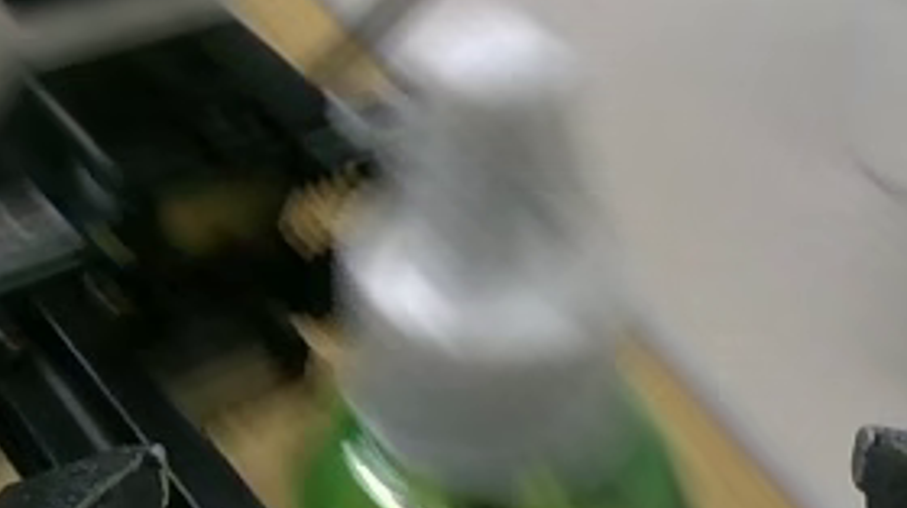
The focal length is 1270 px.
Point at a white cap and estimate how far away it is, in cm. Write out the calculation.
Location: (484, 302)
Endpoints: (340, 258), (608, 243)
Apparent size = √((608 − 340)² + (258 − 243)²) = 268 px
Actual size ≈ 2.7 cm
Depth = focal length × actual size / apparent size = 1270 × 2.7 / 268 = 12.8 cm
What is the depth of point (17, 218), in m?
0.185
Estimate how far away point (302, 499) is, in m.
0.149
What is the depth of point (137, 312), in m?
0.189
